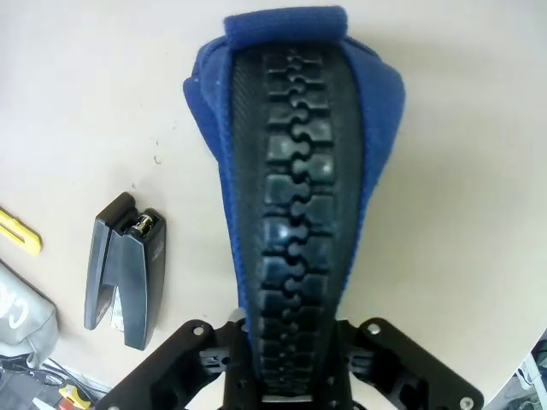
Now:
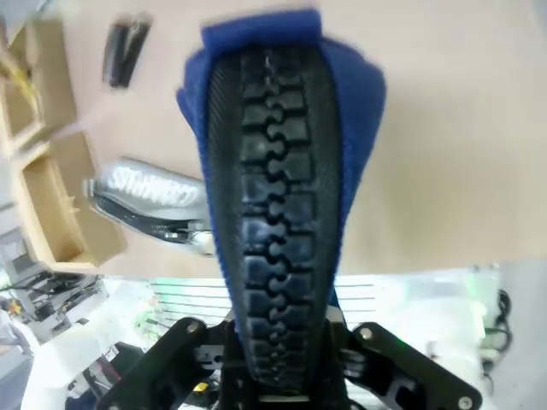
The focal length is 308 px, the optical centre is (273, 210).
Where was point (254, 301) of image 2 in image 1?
on the gripper
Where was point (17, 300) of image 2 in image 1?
out of view
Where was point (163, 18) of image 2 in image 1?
out of view
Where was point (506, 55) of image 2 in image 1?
[517, 248]
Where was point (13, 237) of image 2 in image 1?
out of view
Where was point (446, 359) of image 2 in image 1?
out of view
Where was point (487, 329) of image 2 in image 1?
out of view
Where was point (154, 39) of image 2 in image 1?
out of view
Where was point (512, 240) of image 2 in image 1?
out of view
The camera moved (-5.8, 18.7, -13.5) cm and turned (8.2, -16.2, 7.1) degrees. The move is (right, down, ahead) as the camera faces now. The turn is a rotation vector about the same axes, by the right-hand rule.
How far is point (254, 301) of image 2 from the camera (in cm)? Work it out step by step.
Same point in image 1: it moves with the camera, so can't triangulate
Depth by eye ≈ 6.9 cm
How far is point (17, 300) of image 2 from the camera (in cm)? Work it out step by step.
Same point in image 1: out of view, so can't triangulate
Depth by eye ≈ 151.1 cm
